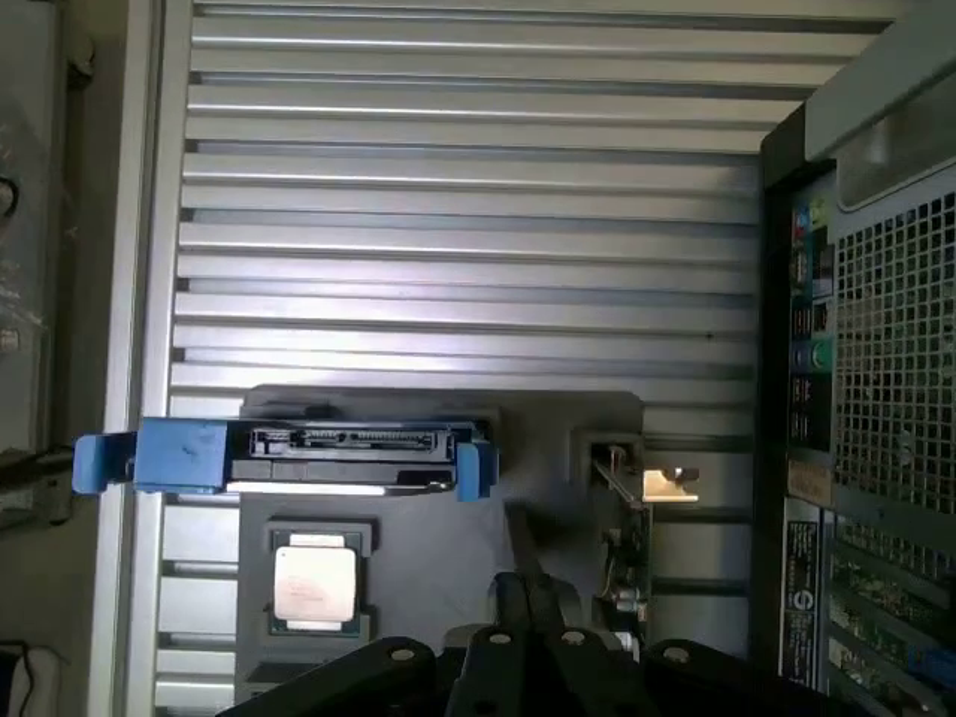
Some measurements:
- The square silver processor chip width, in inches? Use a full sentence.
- The width across the square silver processor chip works out to 1.7 inches.
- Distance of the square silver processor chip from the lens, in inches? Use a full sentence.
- In this image, the depth of the square silver processor chip is roughly 12.0 inches.
